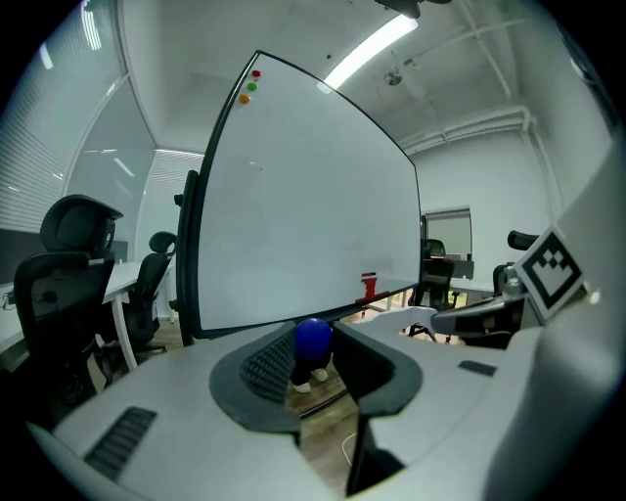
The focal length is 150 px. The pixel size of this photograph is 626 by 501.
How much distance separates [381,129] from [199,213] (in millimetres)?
949

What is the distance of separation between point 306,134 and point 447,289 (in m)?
1.834

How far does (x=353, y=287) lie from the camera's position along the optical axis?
48.1cm

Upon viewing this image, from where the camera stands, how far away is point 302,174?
365 millimetres

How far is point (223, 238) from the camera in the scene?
0.265 metres

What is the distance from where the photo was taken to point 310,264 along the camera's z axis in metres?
0.382

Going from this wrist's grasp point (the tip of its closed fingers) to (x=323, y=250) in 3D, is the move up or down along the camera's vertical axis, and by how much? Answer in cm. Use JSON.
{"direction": "up", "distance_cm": 5.2}

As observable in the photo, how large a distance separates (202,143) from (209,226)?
2379 mm

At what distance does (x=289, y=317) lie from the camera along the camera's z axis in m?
0.347

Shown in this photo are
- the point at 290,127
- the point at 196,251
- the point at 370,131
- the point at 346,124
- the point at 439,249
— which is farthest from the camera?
the point at 439,249

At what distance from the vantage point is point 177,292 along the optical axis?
0.208 metres

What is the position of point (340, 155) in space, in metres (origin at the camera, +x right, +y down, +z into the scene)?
(0.095, -0.325, 0.448)

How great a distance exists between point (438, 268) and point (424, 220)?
1.268m

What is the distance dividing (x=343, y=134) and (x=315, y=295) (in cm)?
56.9

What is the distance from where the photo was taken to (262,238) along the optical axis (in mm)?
311

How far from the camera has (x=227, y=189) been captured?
0.265m

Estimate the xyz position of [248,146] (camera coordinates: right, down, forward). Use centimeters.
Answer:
(-14.7, -24.0, 28.3)

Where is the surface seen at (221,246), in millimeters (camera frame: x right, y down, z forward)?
(-179, -9, 263)

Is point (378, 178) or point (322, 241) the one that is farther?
point (378, 178)

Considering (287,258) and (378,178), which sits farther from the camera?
(378,178)

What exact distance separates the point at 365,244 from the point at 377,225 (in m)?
0.112

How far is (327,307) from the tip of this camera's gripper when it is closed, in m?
0.328

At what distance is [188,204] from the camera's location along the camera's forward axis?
21.7 centimetres

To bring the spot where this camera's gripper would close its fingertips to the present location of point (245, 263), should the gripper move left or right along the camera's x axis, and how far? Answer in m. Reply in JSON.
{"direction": "left", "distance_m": 0.148}

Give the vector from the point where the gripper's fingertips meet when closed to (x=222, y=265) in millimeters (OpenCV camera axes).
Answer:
(-186, -23, 154)

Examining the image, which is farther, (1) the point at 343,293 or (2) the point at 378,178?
(2) the point at 378,178

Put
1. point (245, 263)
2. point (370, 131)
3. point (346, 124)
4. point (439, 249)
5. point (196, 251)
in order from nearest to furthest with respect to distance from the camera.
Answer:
point (196, 251) < point (245, 263) < point (346, 124) < point (370, 131) < point (439, 249)
